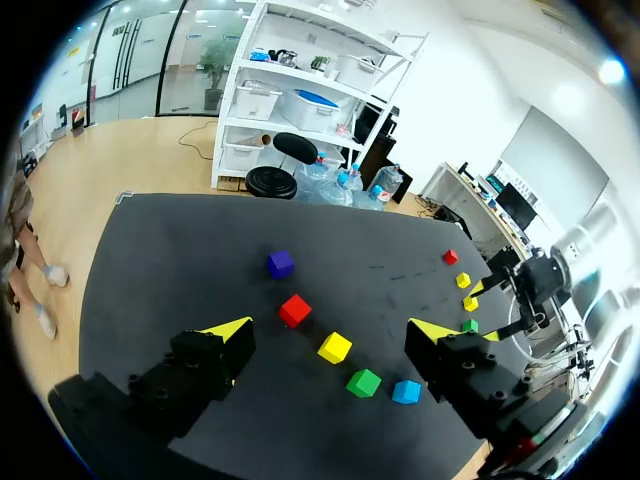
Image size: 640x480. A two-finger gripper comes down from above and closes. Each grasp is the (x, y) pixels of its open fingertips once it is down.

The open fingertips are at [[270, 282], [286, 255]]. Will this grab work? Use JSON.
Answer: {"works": true}

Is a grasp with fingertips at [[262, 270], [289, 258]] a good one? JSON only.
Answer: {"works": true}

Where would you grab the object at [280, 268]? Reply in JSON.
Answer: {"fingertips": [[264, 251], [291, 286]]}

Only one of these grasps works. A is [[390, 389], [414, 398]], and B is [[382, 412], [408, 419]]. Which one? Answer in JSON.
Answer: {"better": "A", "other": "misses"}

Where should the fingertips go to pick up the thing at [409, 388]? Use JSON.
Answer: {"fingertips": [[395, 411], [405, 375]]}

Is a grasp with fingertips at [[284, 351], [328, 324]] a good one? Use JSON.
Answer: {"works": false, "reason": "misses"}

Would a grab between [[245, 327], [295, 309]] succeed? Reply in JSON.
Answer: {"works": false, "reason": "finger_hits_object"}

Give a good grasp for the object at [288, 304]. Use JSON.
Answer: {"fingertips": [[279, 301], [306, 327]]}

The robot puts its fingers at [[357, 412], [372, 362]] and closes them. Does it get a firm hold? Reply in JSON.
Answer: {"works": true}

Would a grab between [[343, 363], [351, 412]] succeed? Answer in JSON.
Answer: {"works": false, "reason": "slips"}

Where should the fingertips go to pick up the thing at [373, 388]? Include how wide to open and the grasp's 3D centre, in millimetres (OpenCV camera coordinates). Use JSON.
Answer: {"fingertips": [[356, 361], [363, 408]], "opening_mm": 73, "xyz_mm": [42, 194, 242]}

